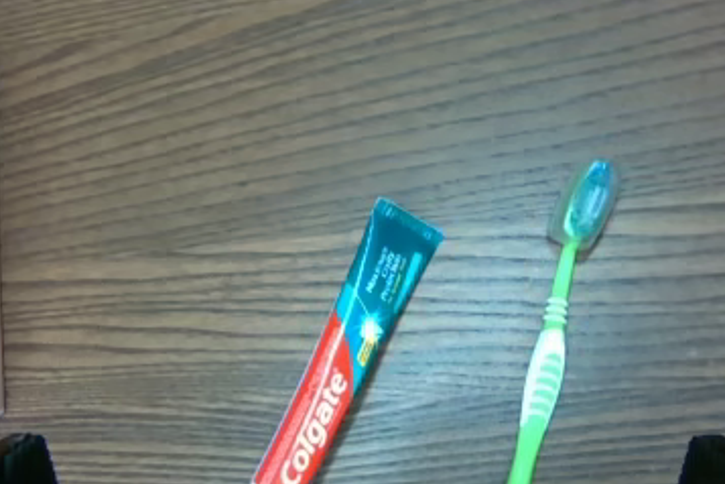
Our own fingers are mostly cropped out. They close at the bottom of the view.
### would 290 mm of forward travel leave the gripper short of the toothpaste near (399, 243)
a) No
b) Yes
a) No

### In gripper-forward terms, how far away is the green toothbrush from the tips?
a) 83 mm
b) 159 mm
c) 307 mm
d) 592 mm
b) 159 mm

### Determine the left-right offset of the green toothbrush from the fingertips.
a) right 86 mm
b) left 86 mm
a) right 86 mm

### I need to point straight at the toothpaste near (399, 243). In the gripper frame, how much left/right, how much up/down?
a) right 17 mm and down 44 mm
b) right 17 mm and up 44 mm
a) right 17 mm and down 44 mm

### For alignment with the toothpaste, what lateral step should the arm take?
right 17 mm

